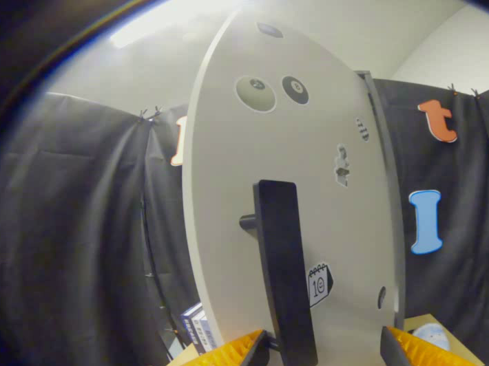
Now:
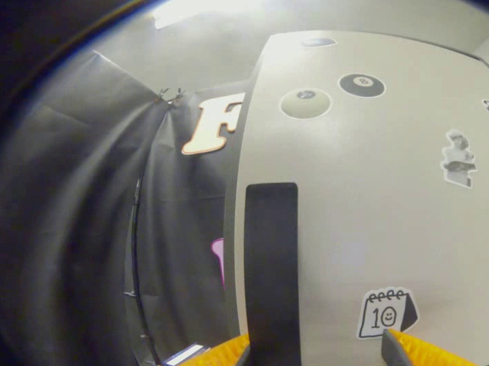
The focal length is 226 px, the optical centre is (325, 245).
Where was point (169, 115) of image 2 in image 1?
[153, 131]
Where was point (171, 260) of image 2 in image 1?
[177, 245]
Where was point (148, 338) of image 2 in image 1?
[166, 308]
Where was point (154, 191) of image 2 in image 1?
[155, 195]
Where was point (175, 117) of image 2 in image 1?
[159, 133]
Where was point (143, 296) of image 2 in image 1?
[159, 275]
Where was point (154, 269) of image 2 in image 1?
[165, 254]
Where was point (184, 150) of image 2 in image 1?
[172, 162]
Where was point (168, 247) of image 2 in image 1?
[173, 236]
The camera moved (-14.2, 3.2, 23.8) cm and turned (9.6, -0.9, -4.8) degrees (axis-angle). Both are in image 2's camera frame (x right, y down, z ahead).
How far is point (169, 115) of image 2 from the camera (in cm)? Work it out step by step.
Same point in image 1: (153, 131)
Lens distortion: too large to triangulate
Estimated depth ≈ 63.0 cm
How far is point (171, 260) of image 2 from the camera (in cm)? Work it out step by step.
Same point in image 1: (177, 245)
Lens distortion: too large to triangulate
Estimated depth ≈ 63.0 cm
